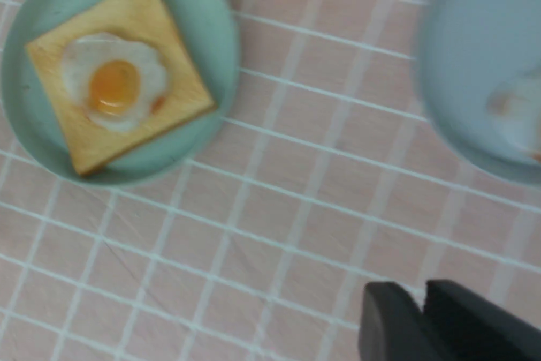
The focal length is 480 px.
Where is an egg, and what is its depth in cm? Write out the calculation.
Position in the image: (114, 74)
Endpoints: (61, 68), (164, 96)
Apparent size = sqrt((164 - 61)^2 + (96 - 68)^2) = 107 px
Physical size: about 8.7 cm
Depth = focal length * physical size / apparent size = 480 * 8.7 / 107 = 39.0 cm
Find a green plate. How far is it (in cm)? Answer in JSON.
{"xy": [204, 20], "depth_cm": 38.1}
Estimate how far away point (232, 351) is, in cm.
36.7
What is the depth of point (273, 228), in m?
0.368
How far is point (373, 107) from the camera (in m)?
0.361
